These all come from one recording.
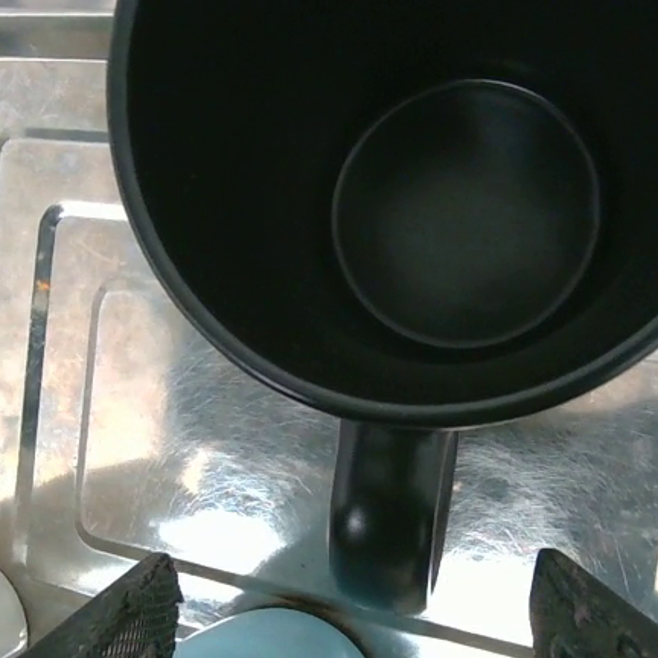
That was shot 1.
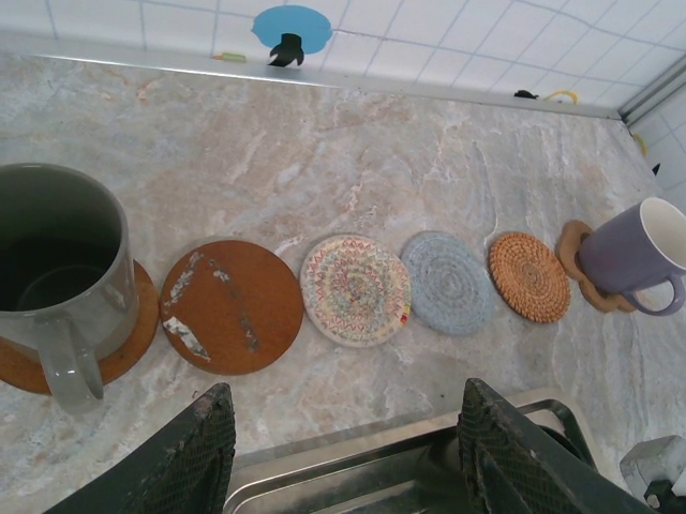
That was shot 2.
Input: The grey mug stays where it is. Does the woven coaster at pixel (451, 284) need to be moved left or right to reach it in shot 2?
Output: left
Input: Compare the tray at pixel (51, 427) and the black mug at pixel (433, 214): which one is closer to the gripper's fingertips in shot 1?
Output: the black mug
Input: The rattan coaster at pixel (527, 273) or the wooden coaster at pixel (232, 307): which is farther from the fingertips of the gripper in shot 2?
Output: the rattan coaster
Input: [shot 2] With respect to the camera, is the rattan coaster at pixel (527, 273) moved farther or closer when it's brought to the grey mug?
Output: closer
